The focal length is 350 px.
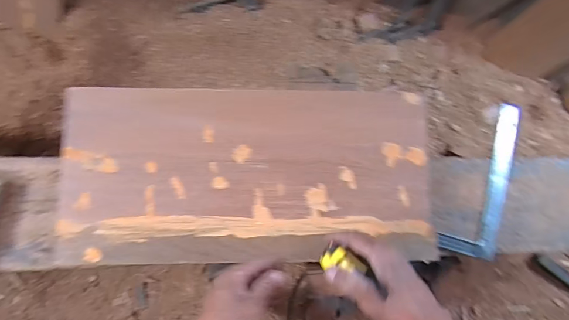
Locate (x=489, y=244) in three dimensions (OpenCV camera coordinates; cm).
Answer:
(36.7, 15.2, 64.1)

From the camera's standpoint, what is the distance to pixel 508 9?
0.881 metres

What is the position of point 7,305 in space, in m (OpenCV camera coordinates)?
(-0.887, 0.465, 1.123)

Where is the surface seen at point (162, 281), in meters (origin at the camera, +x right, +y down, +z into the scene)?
(-0.413, 0.409, 1.194)

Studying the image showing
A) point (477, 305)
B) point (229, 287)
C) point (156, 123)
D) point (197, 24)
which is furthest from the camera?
point (477, 305)

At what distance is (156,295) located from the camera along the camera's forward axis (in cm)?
118.3

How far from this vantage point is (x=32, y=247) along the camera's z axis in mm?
548

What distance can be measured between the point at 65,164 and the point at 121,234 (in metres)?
0.143

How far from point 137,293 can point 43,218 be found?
705mm

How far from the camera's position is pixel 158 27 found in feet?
2.534

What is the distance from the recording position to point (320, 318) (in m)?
0.986

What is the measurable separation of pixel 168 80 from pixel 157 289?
73.9 centimetres

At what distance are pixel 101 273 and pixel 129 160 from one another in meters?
0.804

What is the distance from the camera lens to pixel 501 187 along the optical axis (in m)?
0.646

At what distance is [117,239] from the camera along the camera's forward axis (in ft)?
1.757

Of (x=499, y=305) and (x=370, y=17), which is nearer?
(x=370, y=17)

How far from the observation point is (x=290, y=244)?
0.555 meters

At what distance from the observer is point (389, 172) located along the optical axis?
57.4 cm

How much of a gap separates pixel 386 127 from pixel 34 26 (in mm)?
714

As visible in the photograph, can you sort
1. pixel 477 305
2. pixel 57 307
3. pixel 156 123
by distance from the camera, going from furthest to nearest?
pixel 477 305 → pixel 57 307 → pixel 156 123

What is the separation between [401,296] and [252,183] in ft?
0.909

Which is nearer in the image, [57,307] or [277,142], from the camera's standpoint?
[277,142]
